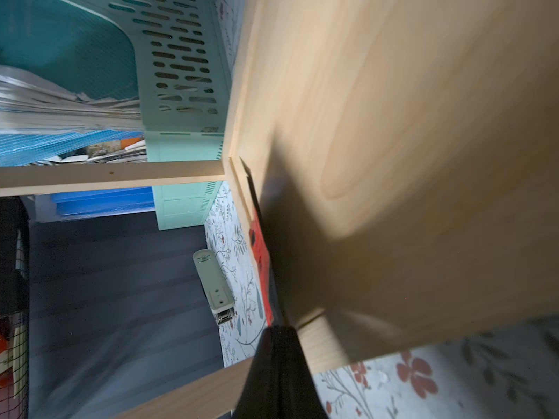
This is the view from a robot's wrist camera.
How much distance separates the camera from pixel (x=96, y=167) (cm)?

18.6

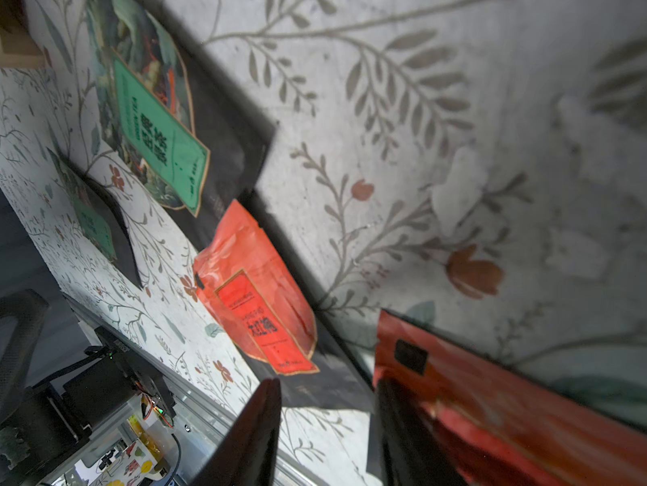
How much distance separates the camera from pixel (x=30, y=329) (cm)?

15.4

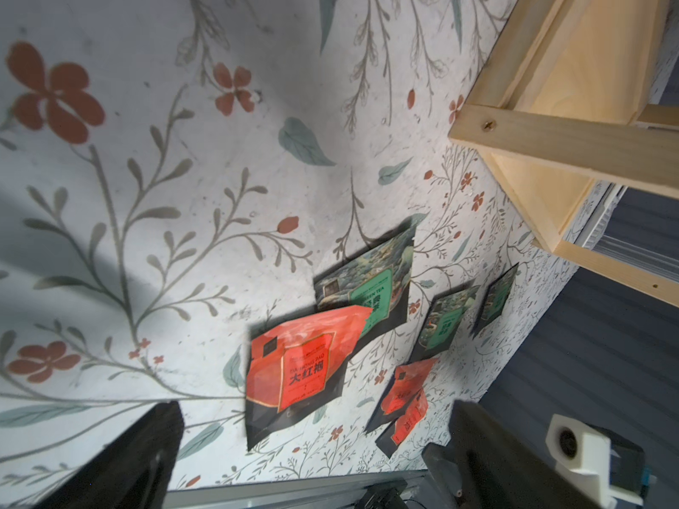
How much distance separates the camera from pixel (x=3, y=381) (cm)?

7.9

